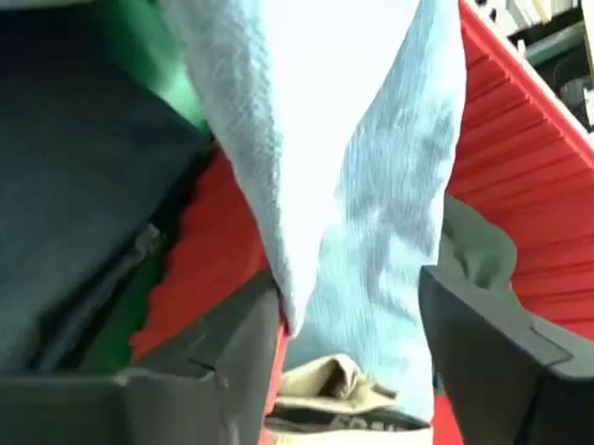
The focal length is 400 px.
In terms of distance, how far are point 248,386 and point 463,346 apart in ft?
0.140

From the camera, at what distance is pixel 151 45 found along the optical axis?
31.8cm

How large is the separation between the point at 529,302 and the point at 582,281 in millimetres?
58

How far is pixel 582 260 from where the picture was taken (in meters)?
0.428

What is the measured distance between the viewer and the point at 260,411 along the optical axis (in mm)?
85

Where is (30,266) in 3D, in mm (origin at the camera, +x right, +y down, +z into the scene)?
(-151, 25, 228)

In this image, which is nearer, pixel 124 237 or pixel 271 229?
pixel 271 229

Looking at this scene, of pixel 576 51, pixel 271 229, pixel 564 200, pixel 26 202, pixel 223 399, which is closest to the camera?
pixel 223 399

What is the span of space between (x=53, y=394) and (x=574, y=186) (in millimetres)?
511

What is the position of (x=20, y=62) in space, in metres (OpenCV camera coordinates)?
(-0.175, -0.102, 0.256)

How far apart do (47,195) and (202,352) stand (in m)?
0.233

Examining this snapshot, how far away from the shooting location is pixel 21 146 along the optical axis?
0.245 m

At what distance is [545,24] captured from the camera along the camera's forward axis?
305.5 centimetres

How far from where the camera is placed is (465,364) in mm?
78

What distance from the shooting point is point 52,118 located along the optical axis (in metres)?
0.261

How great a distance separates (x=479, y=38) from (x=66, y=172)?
1.032 ft

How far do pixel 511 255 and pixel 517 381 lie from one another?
1.502 ft

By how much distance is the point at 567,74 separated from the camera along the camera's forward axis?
2823 millimetres

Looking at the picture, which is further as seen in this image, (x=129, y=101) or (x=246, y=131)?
(x=129, y=101)

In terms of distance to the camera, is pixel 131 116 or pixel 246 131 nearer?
pixel 246 131

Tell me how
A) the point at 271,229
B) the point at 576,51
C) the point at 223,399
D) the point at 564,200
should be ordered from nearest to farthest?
1. the point at 223,399
2. the point at 271,229
3. the point at 564,200
4. the point at 576,51

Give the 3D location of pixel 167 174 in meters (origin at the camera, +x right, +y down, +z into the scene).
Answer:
(-0.095, -0.035, 0.297)

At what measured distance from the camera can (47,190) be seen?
0.813ft
